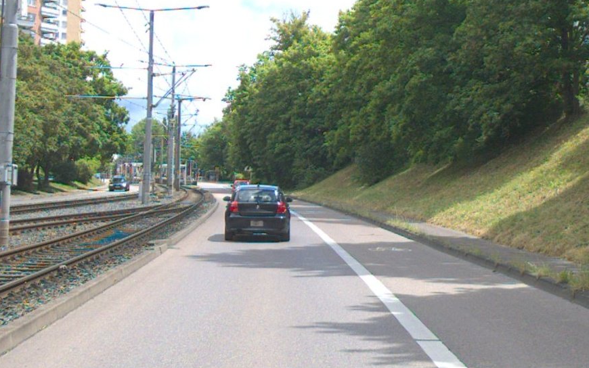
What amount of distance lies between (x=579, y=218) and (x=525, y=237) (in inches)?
69.2

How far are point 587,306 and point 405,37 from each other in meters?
40.2

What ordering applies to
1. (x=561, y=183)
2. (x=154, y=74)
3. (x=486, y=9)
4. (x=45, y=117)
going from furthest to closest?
1. (x=45, y=117)
2. (x=154, y=74)
3. (x=486, y=9)
4. (x=561, y=183)

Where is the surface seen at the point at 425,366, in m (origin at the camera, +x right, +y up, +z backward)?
(1.12, -1.49, -9.30)

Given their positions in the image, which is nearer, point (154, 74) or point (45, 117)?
point (154, 74)

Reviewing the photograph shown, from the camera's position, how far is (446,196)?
4466 cm

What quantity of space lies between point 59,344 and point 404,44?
148 ft

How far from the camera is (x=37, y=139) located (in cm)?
7659

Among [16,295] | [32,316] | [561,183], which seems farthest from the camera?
[561,183]

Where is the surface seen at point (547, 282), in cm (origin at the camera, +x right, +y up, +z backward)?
(370, -137, -1593)

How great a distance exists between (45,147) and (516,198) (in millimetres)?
54066

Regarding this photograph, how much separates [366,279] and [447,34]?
3695 centimetres

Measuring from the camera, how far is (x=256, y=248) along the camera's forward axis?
84.2 ft

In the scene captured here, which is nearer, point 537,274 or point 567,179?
point 537,274

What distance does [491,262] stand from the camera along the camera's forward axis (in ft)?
65.6

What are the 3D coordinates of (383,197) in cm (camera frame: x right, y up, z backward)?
(474, -70, -5820)

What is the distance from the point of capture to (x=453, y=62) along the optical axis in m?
49.9

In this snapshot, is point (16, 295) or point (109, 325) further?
point (16, 295)

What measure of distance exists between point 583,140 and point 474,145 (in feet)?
38.2

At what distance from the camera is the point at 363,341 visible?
10620 millimetres

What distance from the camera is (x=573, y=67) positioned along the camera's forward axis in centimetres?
4286

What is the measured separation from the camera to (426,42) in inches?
2144

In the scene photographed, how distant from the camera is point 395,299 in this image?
14.5 metres
